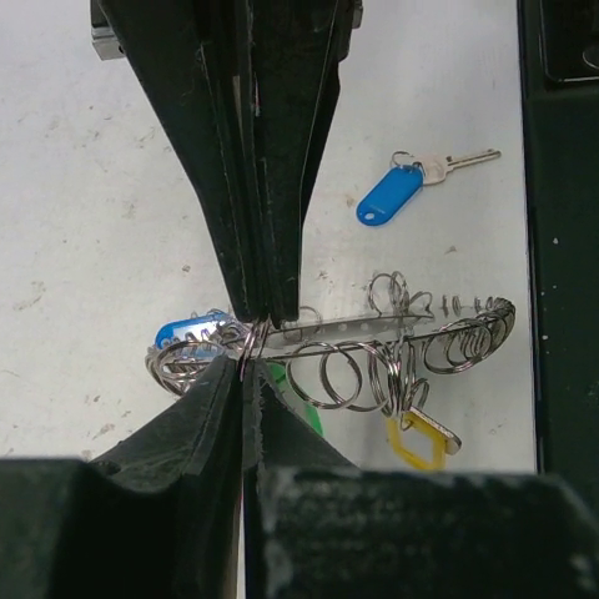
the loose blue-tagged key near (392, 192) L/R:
right
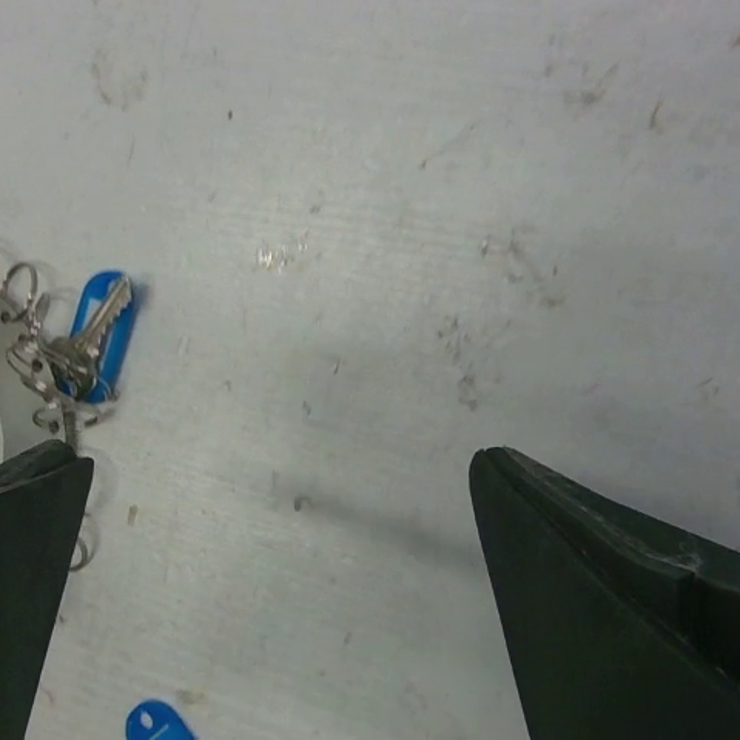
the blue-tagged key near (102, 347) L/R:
left
